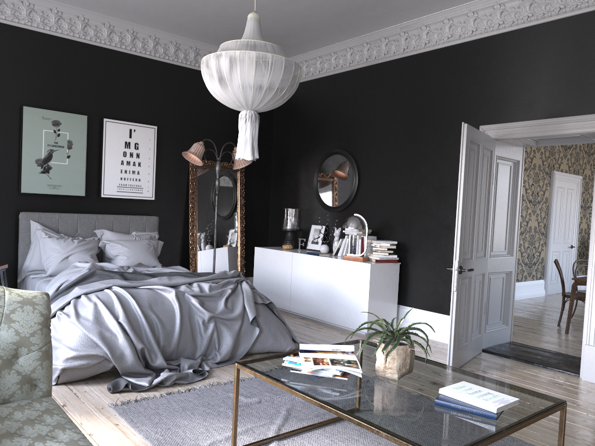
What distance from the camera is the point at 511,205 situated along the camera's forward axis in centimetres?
612

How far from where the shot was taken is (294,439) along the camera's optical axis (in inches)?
130

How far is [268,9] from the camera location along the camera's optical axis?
626 cm

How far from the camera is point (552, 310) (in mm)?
8753

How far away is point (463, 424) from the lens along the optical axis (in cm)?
229

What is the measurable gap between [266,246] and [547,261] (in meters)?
5.82

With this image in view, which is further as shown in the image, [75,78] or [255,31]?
[75,78]

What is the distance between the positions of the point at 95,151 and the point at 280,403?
460 cm

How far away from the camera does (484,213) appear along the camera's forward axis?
18.2ft

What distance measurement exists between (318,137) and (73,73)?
138 inches

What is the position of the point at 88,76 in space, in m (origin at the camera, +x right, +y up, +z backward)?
(-2.74, 2.05, -6.76)

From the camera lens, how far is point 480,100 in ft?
19.1

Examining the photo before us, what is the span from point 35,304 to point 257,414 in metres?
1.71

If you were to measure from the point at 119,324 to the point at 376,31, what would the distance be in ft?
16.3

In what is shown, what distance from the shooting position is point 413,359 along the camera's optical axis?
114 inches

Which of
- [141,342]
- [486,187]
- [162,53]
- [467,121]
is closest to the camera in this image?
[141,342]

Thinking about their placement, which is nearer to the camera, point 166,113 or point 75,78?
point 75,78

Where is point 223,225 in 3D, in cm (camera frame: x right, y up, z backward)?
(-117, 13, -810)

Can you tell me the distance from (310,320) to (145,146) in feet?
11.0

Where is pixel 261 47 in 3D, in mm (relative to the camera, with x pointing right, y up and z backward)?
(-263, 1363, -3785)

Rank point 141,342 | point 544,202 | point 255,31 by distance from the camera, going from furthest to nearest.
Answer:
point 544,202 > point 141,342 > point 255,31

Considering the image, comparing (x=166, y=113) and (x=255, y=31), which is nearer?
(x=255, y=31)

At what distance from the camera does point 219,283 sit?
527 centimetres
